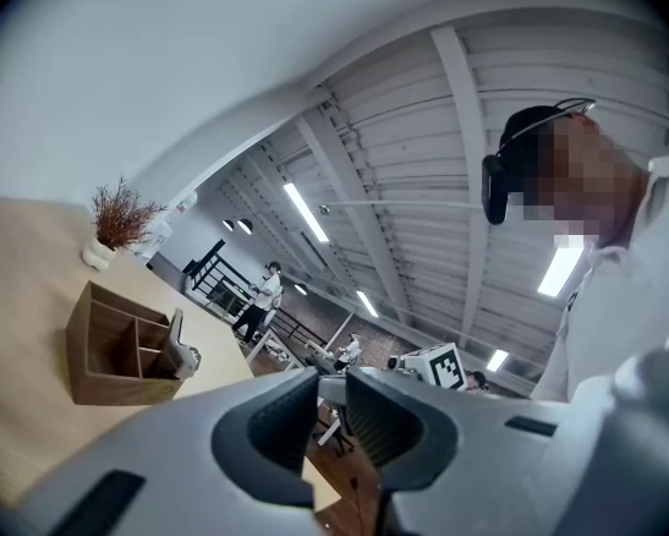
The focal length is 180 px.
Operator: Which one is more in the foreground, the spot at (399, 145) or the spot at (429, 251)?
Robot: spot at (399, 145)
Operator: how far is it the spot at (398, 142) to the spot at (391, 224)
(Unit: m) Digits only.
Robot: 1.22
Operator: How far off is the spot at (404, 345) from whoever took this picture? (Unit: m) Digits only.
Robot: 4.25
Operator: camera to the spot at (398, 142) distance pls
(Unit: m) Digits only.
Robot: 1.64
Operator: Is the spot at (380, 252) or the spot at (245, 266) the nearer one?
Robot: spot at (380, 252)
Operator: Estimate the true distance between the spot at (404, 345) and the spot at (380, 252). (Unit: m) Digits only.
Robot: 2.72
